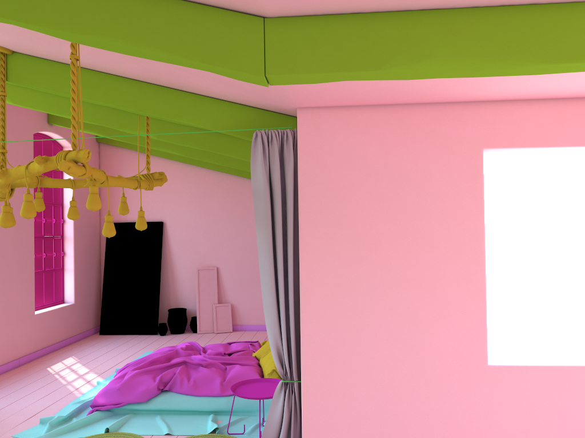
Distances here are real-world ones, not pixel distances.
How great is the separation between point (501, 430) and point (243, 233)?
692 centimetres

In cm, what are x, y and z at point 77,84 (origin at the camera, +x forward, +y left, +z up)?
(342, 145, 95)

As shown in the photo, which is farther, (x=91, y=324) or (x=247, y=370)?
(x=91, y=324)

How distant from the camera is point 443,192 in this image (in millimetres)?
3872

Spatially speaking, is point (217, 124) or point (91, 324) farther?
point (91, 324)

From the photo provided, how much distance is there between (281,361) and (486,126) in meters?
2.44

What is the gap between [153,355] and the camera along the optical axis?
6.49m

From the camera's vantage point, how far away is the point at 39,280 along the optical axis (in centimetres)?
857

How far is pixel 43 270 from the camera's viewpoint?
8.67 m

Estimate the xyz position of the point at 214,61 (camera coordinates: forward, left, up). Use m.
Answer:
(2.30, 0.35, 0.74)

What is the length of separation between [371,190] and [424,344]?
1.25 metres

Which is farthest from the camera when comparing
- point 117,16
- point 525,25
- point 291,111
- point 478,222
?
point 291,111

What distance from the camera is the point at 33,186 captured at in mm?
4473

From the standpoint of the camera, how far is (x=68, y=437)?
4.90 m

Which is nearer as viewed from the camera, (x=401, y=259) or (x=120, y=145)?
(x=401, y=259)

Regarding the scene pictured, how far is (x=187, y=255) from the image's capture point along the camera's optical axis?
1019 cm

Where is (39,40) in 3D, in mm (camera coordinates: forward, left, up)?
(3864, 1932, 1406)

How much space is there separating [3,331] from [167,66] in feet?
18.2

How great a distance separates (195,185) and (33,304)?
3.68m

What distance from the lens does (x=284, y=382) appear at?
413 cm

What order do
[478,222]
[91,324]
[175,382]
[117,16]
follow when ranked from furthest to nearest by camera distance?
[91,324]
[175,382]
[478,222]
[117,16]

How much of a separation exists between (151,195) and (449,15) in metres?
8.79

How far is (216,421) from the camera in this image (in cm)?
524
